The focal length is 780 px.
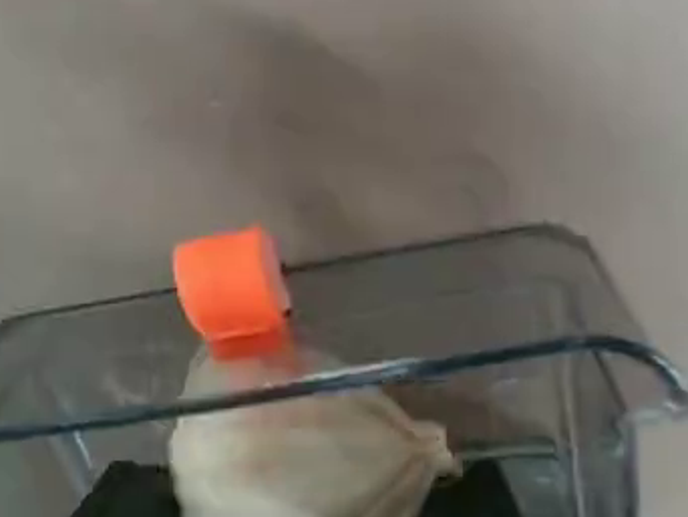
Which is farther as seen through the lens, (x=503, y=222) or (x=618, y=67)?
(x=503, y=222)

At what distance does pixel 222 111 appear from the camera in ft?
0.632

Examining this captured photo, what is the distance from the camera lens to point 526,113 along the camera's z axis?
0.621 ft

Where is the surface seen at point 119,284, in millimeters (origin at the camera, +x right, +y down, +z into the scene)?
(-63, 7, 219)

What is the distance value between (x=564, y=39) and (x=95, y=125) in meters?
0.117

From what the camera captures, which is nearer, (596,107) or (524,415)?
(596,107)

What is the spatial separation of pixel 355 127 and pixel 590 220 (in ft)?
0.218

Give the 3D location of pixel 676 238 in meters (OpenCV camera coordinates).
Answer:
(0.088, -0.005, 0.204)

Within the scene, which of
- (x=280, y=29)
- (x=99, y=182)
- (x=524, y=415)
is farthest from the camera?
(x=524, y=415)

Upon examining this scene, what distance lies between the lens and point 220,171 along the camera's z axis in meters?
0.201

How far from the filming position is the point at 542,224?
0.204 m

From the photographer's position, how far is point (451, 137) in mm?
193

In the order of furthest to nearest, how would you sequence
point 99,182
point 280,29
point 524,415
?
point 524,415 → point 99,182 → point 280,29

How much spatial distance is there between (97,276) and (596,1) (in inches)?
5.83

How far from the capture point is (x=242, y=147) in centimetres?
19.7

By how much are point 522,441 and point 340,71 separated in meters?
0.130

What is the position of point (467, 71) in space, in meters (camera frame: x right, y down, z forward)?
(0.030, -0.045, 0.185)

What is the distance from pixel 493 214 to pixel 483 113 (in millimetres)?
28

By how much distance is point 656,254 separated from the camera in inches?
8.13

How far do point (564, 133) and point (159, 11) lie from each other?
102mm

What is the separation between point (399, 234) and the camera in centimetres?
20.7

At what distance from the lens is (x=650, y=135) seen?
0.190m
